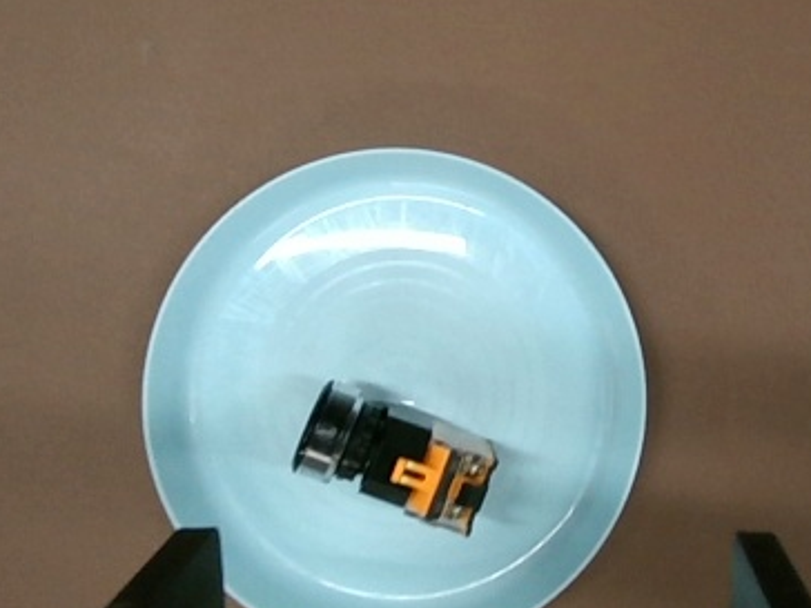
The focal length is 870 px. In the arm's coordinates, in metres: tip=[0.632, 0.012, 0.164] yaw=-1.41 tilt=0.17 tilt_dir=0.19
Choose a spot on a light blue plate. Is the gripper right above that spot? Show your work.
Light blue plate: at (406, 275)
Going straight down, the gripper lands at: (507, 453)
Gap right in the image ~ -0.038 m
Gap up in the image ~ 0.068 m
Image right, in the arm's axes = (cos(yaw), sin(yaw)) = (cos(-1.41), sin(-1.41)) = (0.160, -0.987)
Image up, in the arm's axes = (-sin(yaw), cos(yaw)) = (0.987, 0.160)
Move = gap right * image right + gap up * image up = -0.038 * (0.160, -0.987) + 0.068 * (0.987, 0.160) = (0.061, 0.048) m
Target = tip + move = (0.632, 0.012) + (0.061, 0.048) = (0.693, 0.060) m
Length of the move = sqrt(0.061**2 + 0.048**2) = 0.078 m
Lined up (within 0.02 m)? 0.078 >= 0.02, so no
